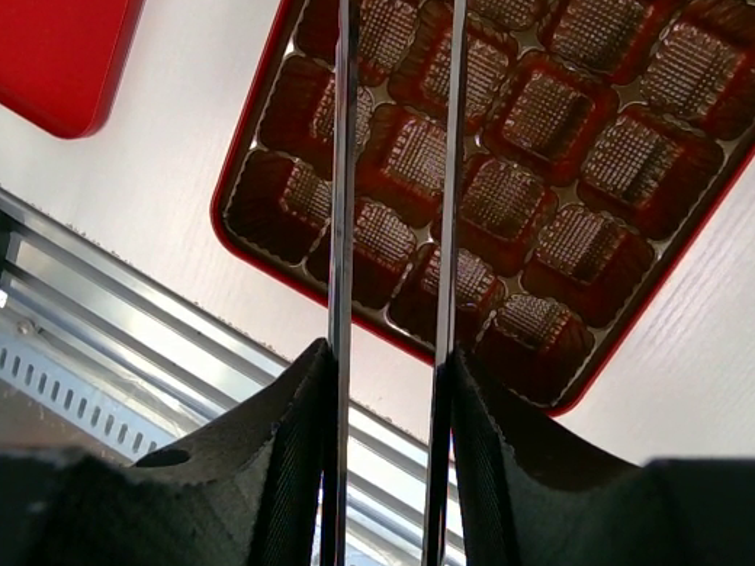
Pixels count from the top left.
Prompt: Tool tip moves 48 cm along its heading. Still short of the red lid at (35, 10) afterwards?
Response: no

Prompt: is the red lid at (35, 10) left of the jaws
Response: yes

